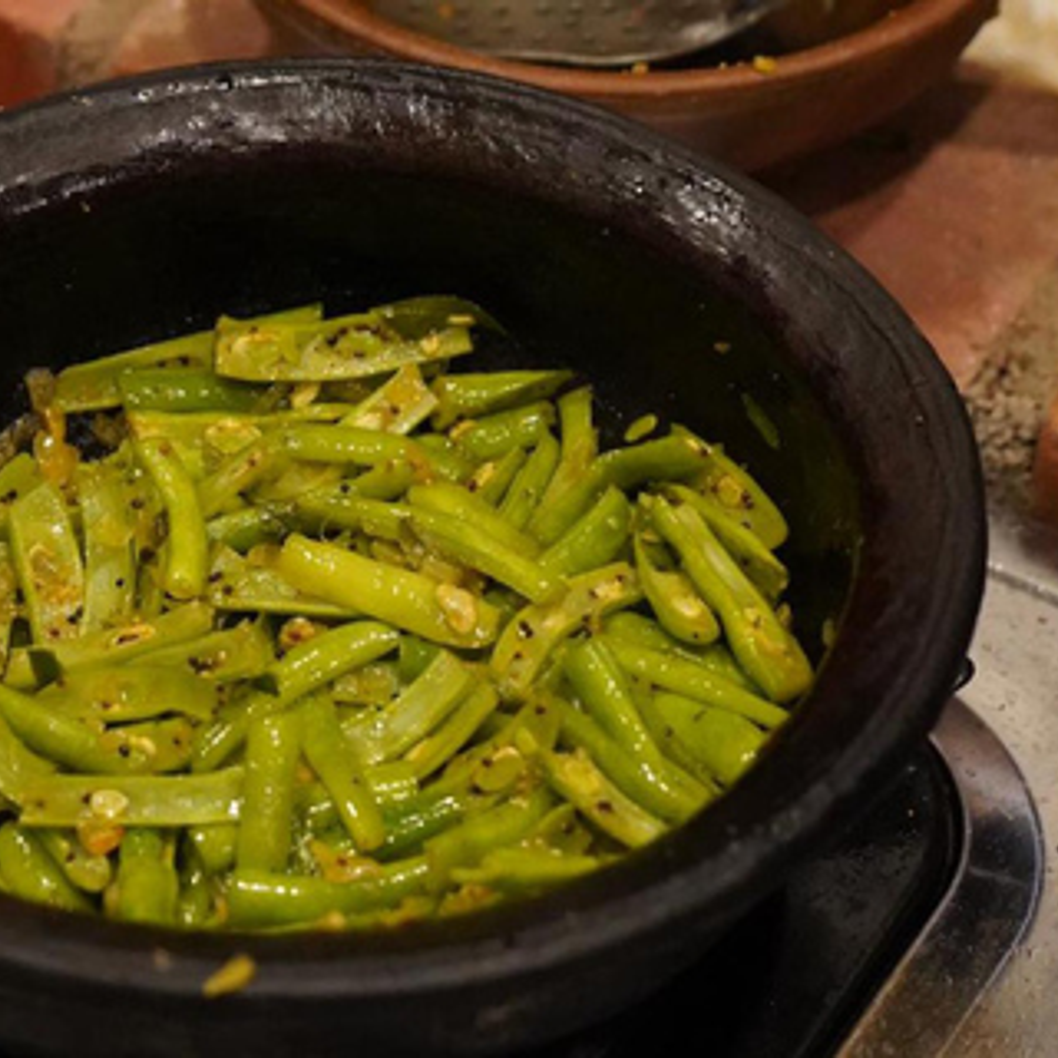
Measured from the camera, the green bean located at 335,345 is 0.540 m away.
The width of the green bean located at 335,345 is 0.011 m.
